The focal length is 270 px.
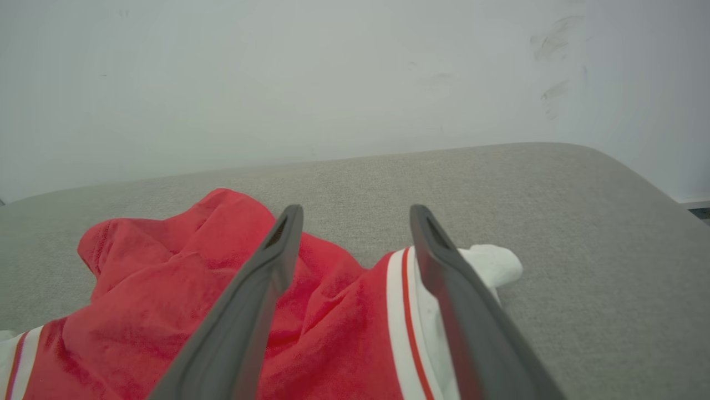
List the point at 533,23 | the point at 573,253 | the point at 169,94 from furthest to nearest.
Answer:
the point at 169,94
the point at 533,23
the point at 573,253

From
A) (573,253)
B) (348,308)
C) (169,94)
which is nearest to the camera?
(348,308)

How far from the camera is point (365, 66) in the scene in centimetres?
48.3

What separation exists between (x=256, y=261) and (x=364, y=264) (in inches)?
6.51

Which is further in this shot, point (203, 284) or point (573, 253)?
point (573, 253)

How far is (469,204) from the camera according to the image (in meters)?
0.285

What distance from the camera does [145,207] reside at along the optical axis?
14.27 inches

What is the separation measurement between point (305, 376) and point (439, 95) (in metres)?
0.496

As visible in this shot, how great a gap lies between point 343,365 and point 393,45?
1.569 feet

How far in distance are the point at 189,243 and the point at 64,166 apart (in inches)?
28.30

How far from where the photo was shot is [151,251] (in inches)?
8.48

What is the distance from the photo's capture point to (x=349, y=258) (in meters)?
0.211

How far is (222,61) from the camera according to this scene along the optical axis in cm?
48.9

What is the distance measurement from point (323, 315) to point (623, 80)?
0.657 meters

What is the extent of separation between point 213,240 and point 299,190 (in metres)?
0.130

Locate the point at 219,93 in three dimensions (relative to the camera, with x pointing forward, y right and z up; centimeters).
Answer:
(52.2, -26.0, 20.1)

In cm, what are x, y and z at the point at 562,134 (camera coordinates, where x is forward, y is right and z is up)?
(53.0, 42.0, 12.6)

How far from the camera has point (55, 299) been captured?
244mm

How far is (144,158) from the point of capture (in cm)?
61.3

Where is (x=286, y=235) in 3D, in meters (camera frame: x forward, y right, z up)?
(0.089, -0.022, -0.013)

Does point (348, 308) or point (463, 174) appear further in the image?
point (463, 174)

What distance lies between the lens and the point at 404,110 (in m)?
0.523

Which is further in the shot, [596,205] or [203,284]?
[596,205]
